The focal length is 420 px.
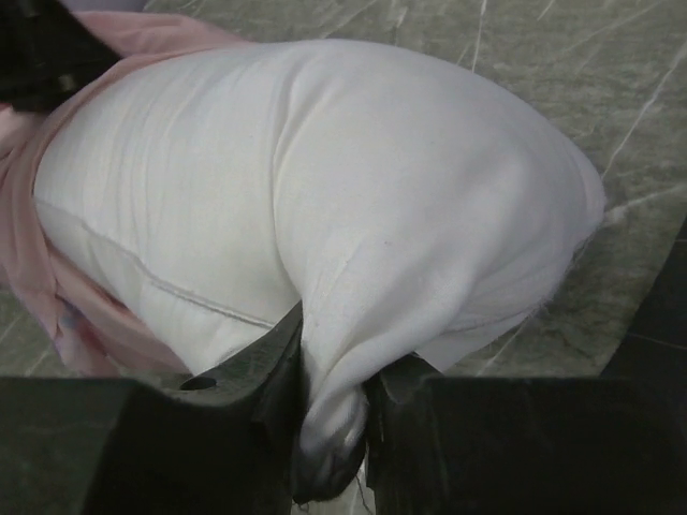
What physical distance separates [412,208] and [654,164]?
40.4 centimetres

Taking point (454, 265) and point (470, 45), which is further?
point (470, 45)

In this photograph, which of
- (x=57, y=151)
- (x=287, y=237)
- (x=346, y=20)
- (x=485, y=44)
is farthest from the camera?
(x=346, y=20)

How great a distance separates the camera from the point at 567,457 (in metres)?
0.03

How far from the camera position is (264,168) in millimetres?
148

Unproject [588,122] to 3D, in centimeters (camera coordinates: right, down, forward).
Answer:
(24.4, -13.7, 43.1)

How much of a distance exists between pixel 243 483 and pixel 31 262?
29.8 cm

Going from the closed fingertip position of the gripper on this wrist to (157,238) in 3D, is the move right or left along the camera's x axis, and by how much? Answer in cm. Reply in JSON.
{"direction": "left", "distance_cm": 7.9}

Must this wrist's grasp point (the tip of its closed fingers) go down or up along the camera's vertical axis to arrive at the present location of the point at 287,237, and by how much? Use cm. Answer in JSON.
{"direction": "up", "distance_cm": 2.4}

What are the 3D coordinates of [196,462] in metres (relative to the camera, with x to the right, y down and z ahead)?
(-0.017, 0.022, 0.045)

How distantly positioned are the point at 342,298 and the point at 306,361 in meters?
0.02

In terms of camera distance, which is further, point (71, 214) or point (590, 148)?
point (590, 148)

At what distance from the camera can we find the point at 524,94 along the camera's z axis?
0.46 m

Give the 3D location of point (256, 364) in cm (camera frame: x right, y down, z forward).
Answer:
(-2.0, 2.3, 8.8)

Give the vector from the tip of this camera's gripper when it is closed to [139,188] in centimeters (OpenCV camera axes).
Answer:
(-9.4, -5.0, 4.7)

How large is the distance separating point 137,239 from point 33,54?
16.8cm

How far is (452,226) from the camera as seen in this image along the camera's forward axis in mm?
115

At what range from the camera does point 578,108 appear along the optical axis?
43.8cm

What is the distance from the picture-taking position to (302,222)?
0.13 meters

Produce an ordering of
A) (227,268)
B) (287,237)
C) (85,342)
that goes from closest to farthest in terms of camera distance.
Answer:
(287,237) → (227,268) → (85,342)

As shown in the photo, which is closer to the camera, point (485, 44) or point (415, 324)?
point (415, 324)

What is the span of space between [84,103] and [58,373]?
1.380 ft

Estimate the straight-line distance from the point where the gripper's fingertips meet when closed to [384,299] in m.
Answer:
0.05

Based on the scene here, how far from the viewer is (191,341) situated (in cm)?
16.9

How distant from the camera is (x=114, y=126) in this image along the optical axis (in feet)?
0.75

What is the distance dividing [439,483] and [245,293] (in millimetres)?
131

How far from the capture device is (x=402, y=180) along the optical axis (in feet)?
0.40
